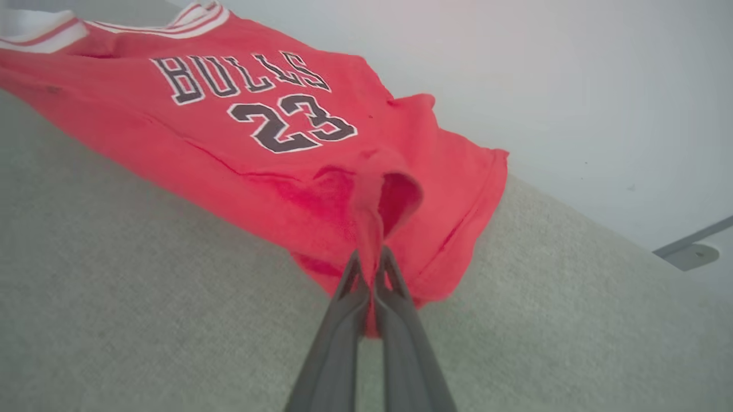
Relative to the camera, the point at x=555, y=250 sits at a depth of 25.2 cm.
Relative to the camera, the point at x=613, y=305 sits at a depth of 23.3 cm.
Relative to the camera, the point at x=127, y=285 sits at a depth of 18.0 cm.
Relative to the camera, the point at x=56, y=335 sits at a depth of 16.1 cm.
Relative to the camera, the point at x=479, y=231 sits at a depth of 24.3 cm.
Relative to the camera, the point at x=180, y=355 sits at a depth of 16.5 cm.
